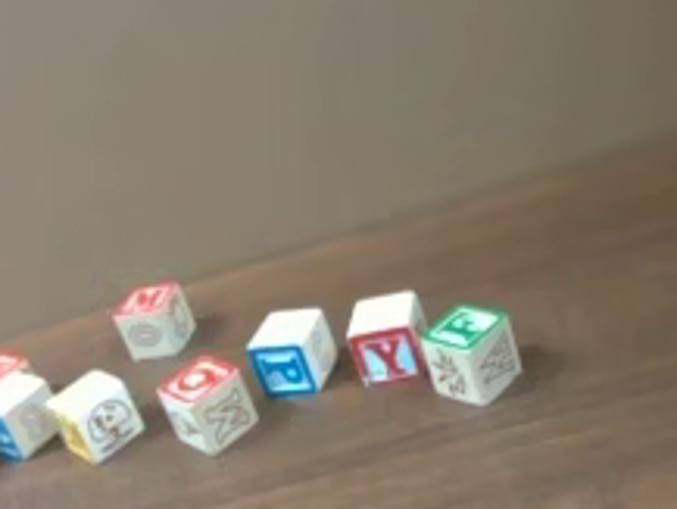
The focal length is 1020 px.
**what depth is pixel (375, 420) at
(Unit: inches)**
approx. 17.8 inches

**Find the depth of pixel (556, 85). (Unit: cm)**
approx. 59.9 centimeters

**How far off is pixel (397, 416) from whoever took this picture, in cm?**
approx. 44.8 centimeters

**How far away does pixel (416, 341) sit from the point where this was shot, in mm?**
approx. 461 millimeters

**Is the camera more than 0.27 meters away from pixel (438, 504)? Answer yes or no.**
yes

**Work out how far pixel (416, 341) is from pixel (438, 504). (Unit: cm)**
approx. 9.0 centimeters

